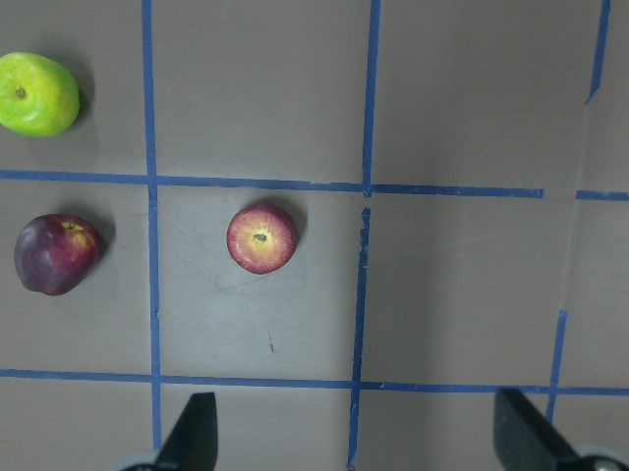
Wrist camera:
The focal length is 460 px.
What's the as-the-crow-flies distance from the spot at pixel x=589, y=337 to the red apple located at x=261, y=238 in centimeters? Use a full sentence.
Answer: Measured point to point, the spot at pixel x=589, y=337 and the red apple located at x=261, y=238 are 40.4 cm apart.
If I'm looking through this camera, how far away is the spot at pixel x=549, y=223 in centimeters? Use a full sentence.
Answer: The camera sees the spot at pixel x=549, y=223 at a depth of 51.6 cm.
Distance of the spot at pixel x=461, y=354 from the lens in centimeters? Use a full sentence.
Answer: The distance from the camera to the spot at pixel x=461, y=354 is 54.3 cm.
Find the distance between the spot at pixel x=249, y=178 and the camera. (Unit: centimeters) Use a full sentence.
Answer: The picture puts the spot at pixel x=249, y=178 at a depth of 50.8 cm.
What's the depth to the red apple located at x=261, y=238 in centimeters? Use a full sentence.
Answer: From where the picture was taken, the red apple located at x=261, y=238 is about 46.1 cm away.
